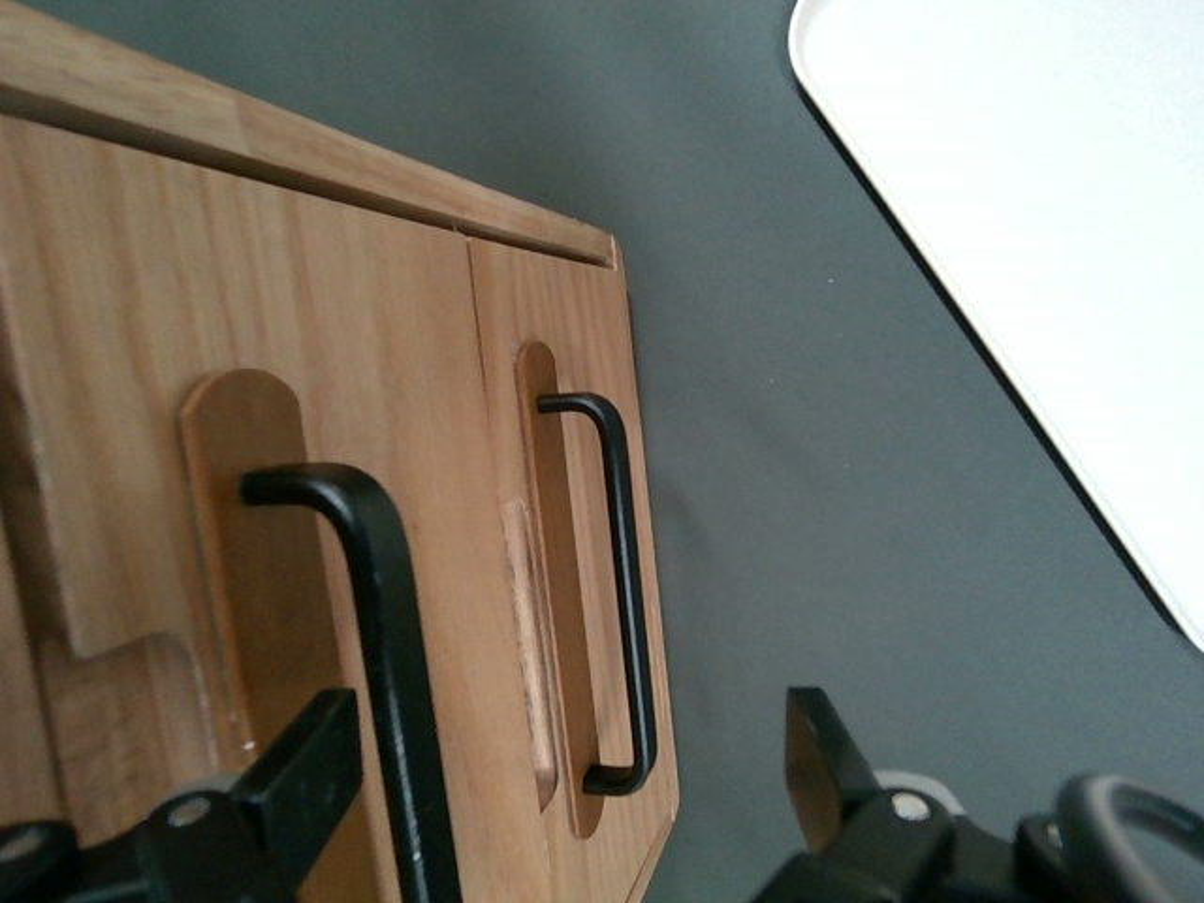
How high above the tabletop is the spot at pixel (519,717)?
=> 17.8 cm
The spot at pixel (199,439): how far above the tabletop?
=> 28.6 cm
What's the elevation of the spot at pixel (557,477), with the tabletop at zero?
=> 12.6 cm
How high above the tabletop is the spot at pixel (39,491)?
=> 31.6 cm
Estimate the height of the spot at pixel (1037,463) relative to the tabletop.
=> 0.0 cm
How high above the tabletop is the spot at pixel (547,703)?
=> 15.6 cm
